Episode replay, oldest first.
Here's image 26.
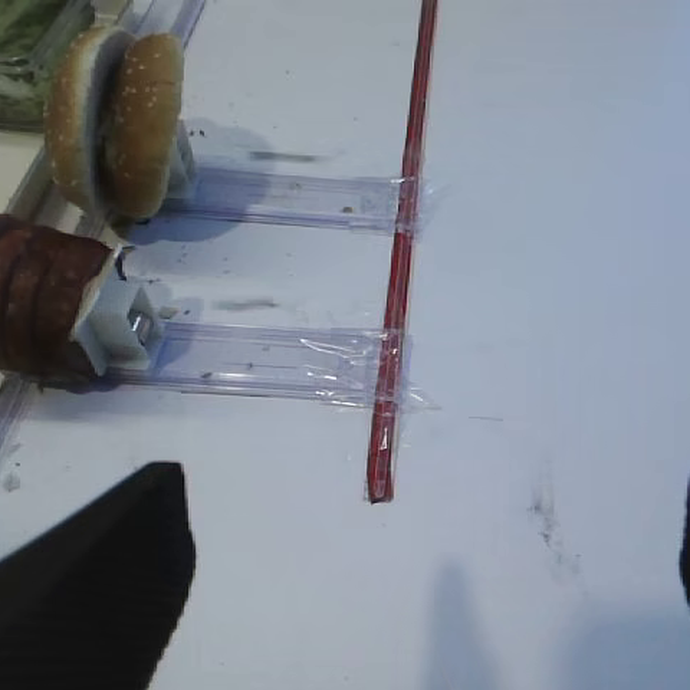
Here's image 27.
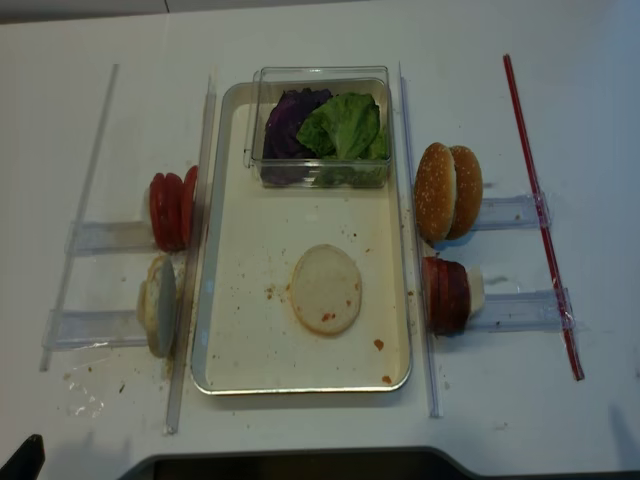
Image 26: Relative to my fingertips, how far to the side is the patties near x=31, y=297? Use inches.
Left: 6.2 inches.

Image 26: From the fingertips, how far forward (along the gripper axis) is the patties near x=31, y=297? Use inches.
6.5 inches.

